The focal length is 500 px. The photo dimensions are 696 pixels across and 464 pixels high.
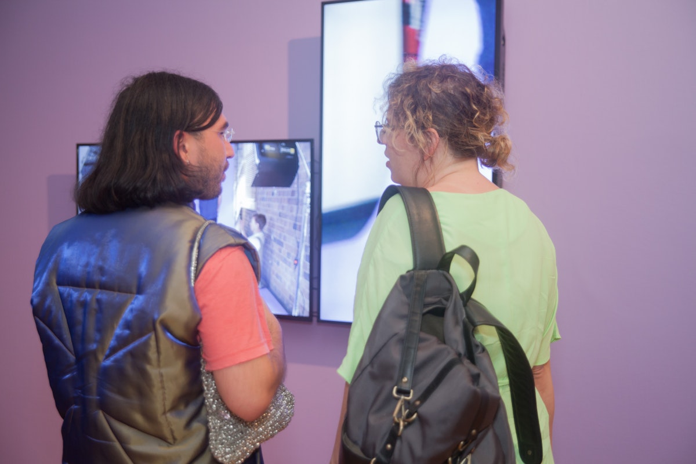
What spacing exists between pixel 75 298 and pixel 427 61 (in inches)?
36.0

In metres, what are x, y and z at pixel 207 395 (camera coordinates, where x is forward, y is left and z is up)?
(1.02, 0.28, -0.33)

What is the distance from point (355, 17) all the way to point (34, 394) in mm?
2506

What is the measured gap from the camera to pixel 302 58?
86.4 inches

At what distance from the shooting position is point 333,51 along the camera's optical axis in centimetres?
197

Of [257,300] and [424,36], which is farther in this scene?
[424,36]

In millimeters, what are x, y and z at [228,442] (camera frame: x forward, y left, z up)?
(1035, 246, -432)

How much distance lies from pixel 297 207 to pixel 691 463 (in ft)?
5.79

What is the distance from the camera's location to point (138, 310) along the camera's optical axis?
3.15ft

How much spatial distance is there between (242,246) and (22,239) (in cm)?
227

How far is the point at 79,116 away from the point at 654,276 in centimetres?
271

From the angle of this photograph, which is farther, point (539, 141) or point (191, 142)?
point (539, 141)

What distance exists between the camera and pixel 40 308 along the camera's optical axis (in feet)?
3.59

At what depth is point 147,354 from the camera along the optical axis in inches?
37.9

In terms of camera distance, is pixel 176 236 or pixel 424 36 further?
pixel 424 36

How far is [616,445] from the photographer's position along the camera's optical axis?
189 cm

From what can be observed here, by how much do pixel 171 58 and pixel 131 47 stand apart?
25 cm

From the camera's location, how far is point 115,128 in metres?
1.08

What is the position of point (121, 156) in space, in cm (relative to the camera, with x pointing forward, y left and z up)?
(105, 47, 16)

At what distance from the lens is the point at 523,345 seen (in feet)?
3.30

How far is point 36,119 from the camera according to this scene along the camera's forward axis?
2664mm
